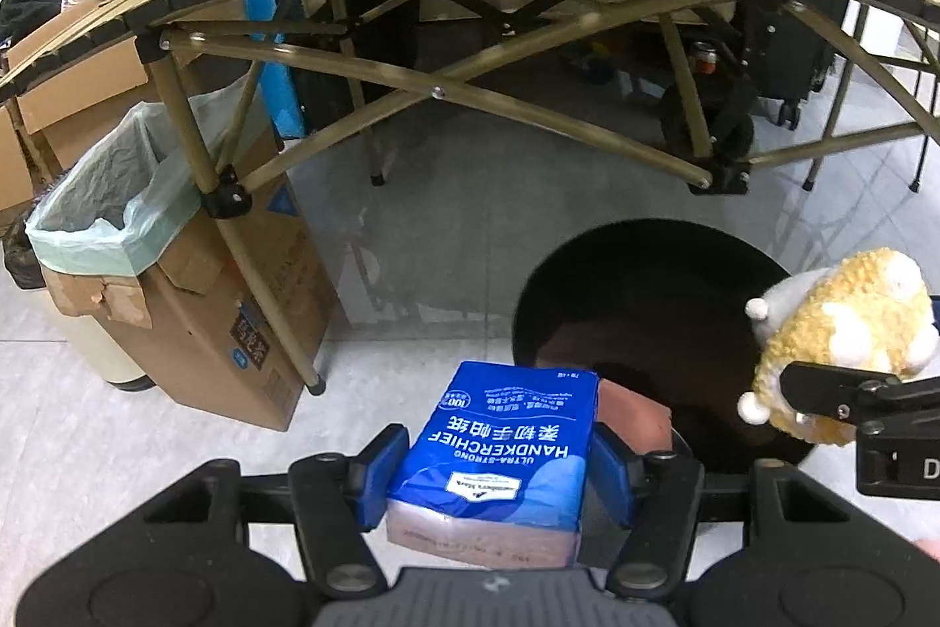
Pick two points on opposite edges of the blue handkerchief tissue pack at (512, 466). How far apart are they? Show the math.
Actual size ≈ 5.0 cm
Opposite edges: (406, 452), (587, 476)
Size in pixels = sqrt((587 - 406)^2 + (476 - 452)^2) = 183 px
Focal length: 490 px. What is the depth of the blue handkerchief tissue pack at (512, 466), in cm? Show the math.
Depth = focal length * actual size / size in pixels = 490 * 5.0 / 183 = 13.4 cm
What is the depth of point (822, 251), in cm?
71.8
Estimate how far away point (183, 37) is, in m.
0.241
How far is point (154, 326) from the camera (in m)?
0.407
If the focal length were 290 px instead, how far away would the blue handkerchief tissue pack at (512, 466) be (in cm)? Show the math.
Depth = focal length * actual size / size in pixels = 290 * 5.0 / 183 = 7.9 cm
